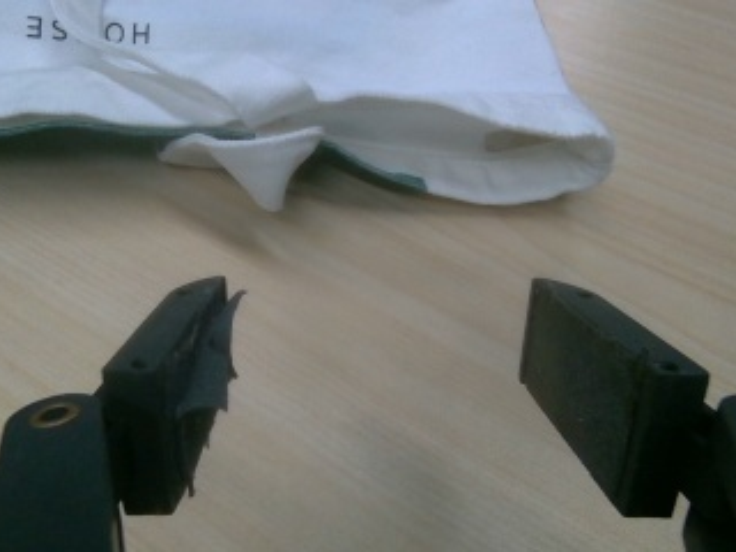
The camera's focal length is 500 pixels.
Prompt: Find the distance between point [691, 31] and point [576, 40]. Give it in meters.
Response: about 0.064 meters

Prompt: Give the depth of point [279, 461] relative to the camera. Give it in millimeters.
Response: about 138 millimeters

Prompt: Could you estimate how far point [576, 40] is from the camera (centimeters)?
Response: about 26.2 centimeters

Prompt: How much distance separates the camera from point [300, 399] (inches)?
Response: about 5.8 inches

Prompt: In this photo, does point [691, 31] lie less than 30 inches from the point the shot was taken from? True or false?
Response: true

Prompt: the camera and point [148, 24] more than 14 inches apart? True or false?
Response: false

